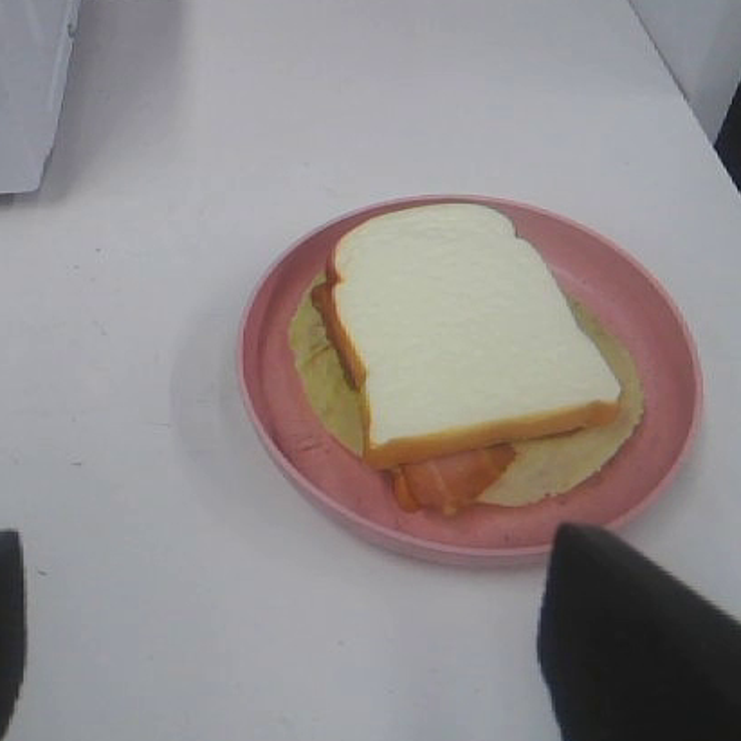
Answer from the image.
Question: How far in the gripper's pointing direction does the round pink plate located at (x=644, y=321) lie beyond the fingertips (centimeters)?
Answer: 31 centimeters ahead.

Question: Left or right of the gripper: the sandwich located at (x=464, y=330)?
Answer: Right, as far as I can tell.

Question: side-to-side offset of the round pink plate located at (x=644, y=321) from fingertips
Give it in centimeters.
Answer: 18 centimeters right or so.

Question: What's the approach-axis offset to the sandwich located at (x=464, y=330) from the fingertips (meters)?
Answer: 0.27 meters forward.

